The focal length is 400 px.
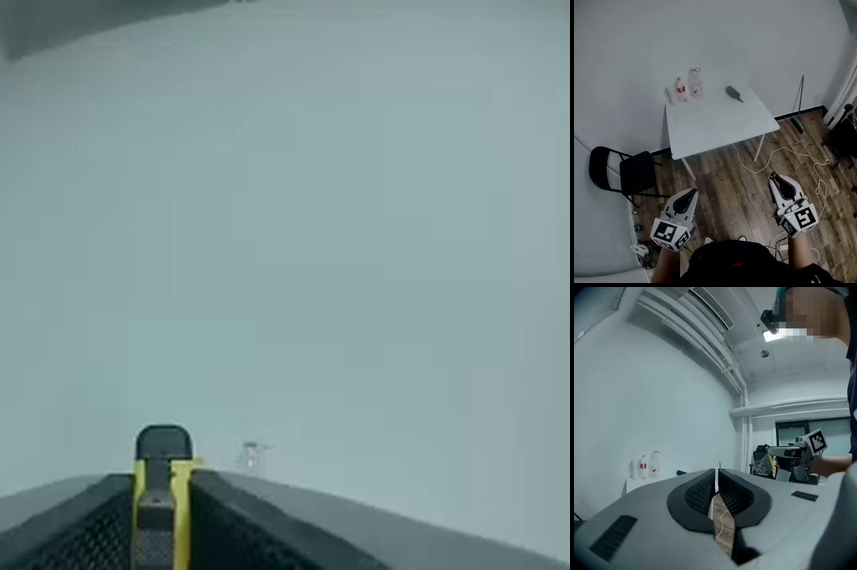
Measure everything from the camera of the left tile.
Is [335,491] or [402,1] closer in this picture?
[335,491]

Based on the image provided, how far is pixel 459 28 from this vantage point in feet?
4.60

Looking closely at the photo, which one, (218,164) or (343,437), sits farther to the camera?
(218,164)

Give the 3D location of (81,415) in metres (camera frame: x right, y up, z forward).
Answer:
(-0.598, -0.410, 1.087)

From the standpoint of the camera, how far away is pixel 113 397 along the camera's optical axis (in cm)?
110.1

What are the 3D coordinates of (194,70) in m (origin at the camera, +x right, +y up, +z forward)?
(-0.309, 0.806, 1.377)

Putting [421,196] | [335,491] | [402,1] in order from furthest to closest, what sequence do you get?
[402,1] → [421,196] → [335,491]

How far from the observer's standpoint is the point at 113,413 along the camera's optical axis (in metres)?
1.09

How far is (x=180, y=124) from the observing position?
1321mm

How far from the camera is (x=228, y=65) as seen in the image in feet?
4.53

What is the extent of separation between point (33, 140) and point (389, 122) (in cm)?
133.0

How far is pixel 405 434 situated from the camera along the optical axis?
107.8 centimetres

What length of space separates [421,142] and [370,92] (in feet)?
0.82

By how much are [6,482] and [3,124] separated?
56.46 inches

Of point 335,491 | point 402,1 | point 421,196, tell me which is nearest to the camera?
point 335,491

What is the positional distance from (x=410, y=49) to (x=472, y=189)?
57.5 centimetres

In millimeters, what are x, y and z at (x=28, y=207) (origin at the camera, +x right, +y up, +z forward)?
(-929, 290, 1263)

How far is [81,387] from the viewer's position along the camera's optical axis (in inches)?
43.64

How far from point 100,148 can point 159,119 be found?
24.3cm

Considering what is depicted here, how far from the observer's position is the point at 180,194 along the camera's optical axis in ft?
4.12

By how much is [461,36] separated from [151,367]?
5.287 feet

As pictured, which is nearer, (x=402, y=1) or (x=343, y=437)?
(x=343, y=437)

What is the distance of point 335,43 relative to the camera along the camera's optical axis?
1.39m
